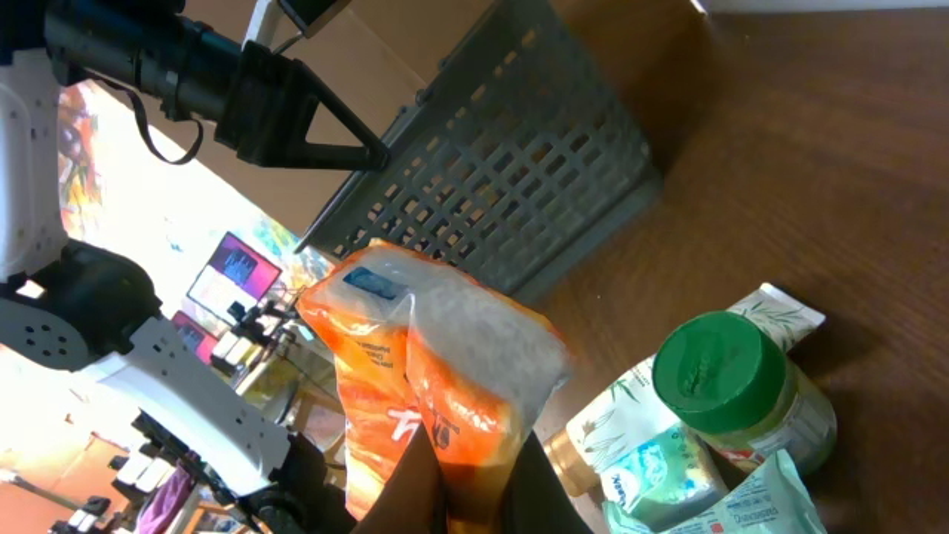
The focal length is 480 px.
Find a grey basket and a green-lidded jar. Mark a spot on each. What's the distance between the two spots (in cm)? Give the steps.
Grey basket: at (519, 175), depth ≈ 54.5 cm
Green-lidded jar: at (736, 390), depth ≈ 24.0 cm
Gap in the image plane ≈ 18.2 cm
Depth gap = 54.5 − 24.0 = 30.5 cm
Distance = √(gap in the image plane² + depth gap²) = √(18.2² + 30.5²) = 35.5 cm
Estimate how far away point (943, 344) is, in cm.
25.8
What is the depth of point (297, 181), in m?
0.891
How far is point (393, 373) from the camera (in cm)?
8.8
